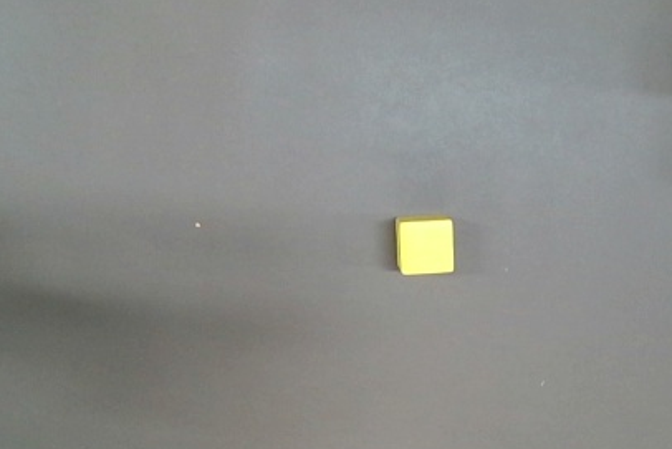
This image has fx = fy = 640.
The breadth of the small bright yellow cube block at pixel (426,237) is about 5.0 centimetres.
